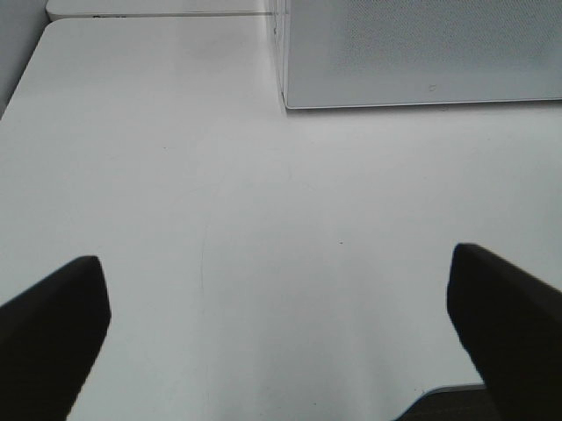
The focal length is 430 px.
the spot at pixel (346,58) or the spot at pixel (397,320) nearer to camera the spot at pixel (397,320)
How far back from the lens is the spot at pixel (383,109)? 0.566 m
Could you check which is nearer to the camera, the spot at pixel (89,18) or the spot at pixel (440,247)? the spot at pixel (440,247)
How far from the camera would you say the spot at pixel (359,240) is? 0.434 m
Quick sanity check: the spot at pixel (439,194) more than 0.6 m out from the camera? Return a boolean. false
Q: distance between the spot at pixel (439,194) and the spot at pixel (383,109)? 0.150 m
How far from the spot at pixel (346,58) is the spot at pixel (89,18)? 0.467 m
